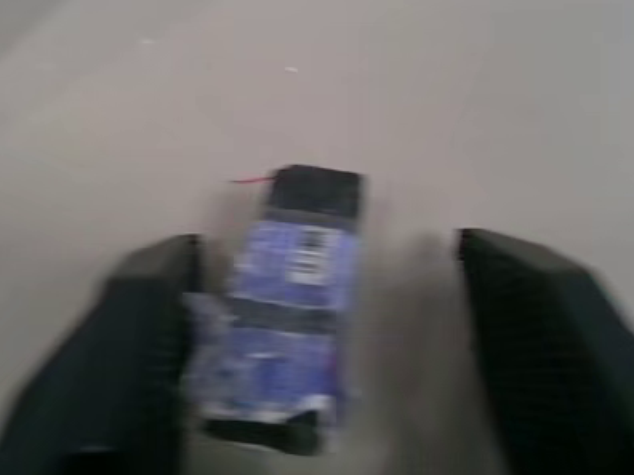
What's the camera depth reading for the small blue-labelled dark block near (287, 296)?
8.8 centimetres
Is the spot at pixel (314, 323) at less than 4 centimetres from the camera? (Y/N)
N
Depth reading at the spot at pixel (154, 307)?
7.2 centimetres
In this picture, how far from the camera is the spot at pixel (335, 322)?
8.6 centimetres
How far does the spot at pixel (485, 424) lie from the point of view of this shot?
9.2 centimetres
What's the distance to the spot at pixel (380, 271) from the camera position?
10.7 centimetres
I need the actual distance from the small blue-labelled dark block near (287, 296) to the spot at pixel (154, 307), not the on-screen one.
2.1 centimetres
